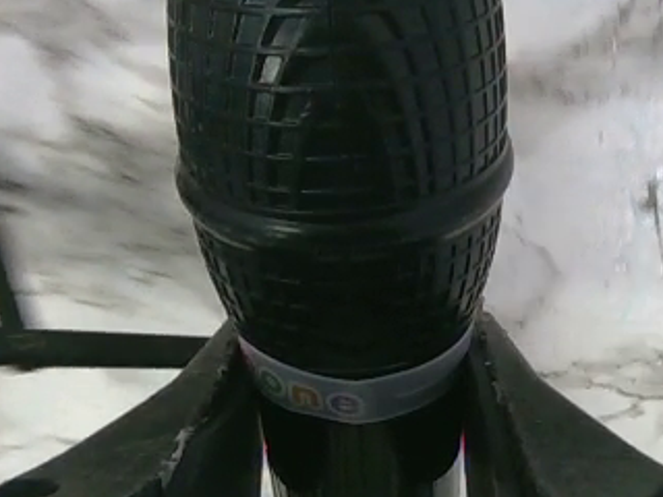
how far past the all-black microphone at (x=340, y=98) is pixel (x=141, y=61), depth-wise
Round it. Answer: 11 centimeters behind.
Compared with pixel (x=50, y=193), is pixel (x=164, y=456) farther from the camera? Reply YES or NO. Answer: NO.
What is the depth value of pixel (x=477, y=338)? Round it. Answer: That's 13 centimeters.
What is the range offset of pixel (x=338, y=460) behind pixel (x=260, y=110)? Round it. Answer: I'd say 3 centimeters.
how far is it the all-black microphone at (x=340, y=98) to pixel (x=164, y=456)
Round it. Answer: Just about 4 centimeters.
